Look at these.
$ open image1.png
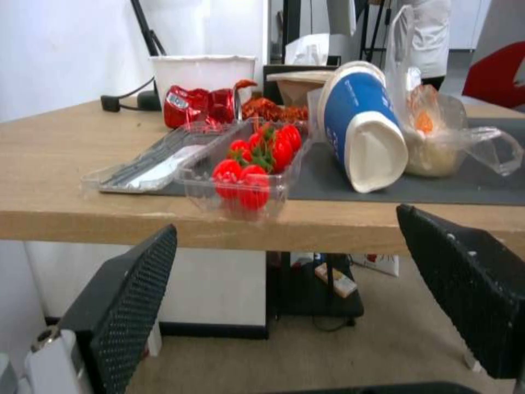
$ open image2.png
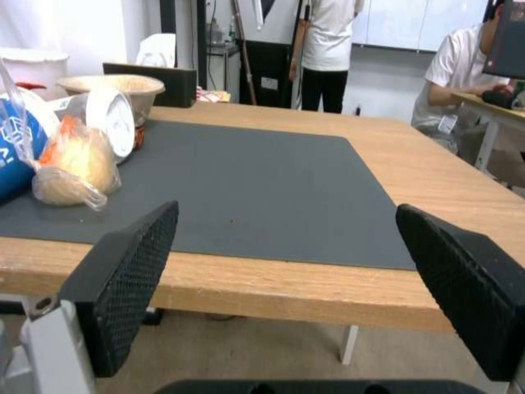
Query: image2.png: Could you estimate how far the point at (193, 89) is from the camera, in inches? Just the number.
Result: 29.6
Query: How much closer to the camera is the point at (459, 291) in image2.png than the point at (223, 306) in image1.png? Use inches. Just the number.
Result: 37.8
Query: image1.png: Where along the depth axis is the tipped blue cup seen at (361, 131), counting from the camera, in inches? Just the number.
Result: 9.2
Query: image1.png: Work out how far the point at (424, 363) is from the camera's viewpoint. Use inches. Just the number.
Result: 39.8
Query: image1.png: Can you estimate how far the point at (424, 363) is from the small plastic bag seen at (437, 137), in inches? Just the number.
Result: 39.3
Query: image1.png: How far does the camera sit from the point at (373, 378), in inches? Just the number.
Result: 38.0
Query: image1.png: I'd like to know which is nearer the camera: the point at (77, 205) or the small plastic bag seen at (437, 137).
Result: point at (77, 205)
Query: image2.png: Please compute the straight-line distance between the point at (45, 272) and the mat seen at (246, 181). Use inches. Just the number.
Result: 9.3
